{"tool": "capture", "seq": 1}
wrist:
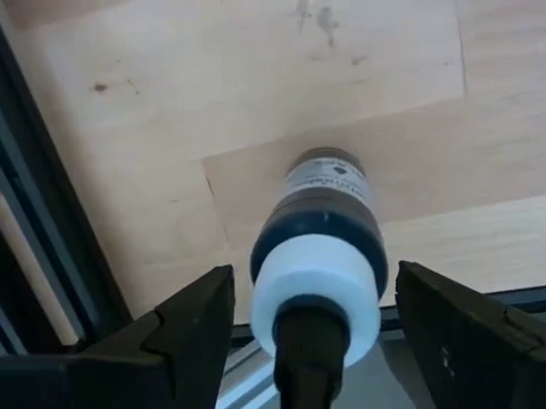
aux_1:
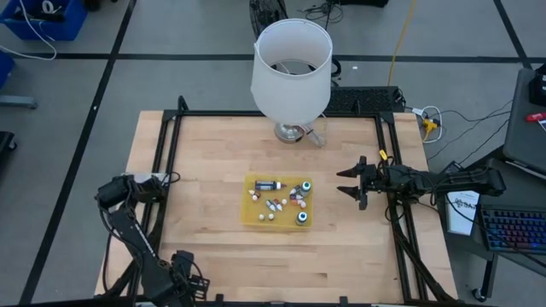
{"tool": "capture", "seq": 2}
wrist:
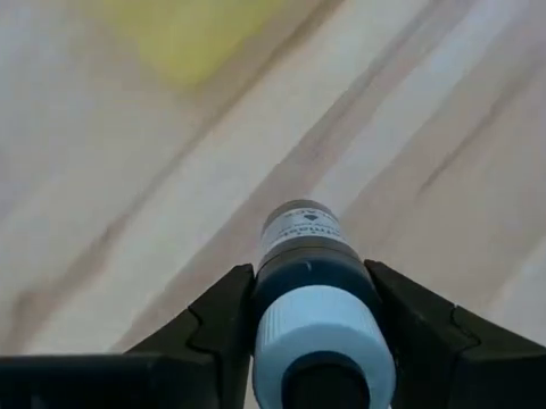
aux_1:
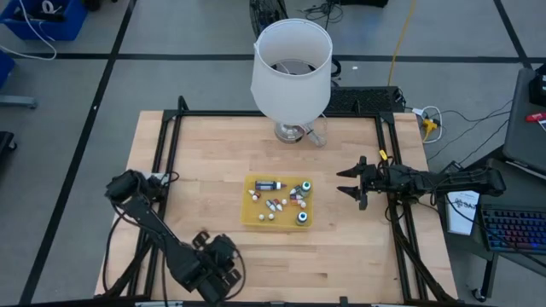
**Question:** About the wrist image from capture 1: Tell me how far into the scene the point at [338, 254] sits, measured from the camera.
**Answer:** 86 millimetres

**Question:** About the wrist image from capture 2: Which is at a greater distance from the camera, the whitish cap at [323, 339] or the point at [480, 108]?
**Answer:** The point at [480, 108]

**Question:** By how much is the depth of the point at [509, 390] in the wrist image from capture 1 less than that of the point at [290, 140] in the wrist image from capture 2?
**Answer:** 145 millimetres

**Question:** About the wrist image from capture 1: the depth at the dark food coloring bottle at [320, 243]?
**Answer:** 89 millimetres

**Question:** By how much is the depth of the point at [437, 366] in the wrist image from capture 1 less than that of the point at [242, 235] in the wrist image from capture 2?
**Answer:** 117 millimetres

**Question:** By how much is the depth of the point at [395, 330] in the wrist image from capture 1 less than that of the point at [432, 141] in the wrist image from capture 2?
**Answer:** 32 millimetres

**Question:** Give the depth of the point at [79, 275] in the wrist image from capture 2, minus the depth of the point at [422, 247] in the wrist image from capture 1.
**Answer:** 33 millimetres

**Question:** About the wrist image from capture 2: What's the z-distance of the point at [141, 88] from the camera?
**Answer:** 208 millimetres

